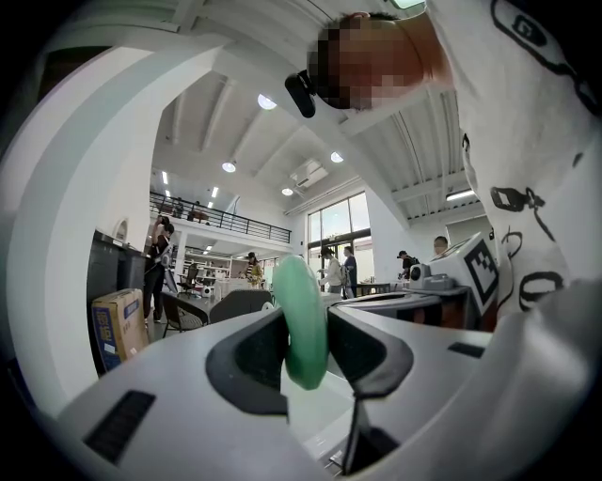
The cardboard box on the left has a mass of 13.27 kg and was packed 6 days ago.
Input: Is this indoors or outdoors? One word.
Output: Indoors
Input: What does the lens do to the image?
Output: It gives a wide fisheye view with curved lines and dark corners.
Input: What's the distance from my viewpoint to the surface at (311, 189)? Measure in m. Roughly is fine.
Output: About 5.9 m
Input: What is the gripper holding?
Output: It is holding a smooth, green, elongated object between its black jaws.
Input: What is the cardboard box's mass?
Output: The cardboard box has a mass of 13.27 kg.
